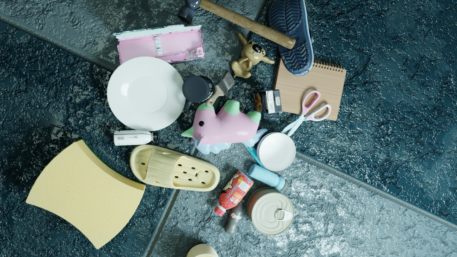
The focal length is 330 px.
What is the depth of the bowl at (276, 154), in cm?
96.3
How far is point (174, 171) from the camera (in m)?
0.875
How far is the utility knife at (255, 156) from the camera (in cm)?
98.1
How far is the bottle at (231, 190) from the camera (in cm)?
95.4
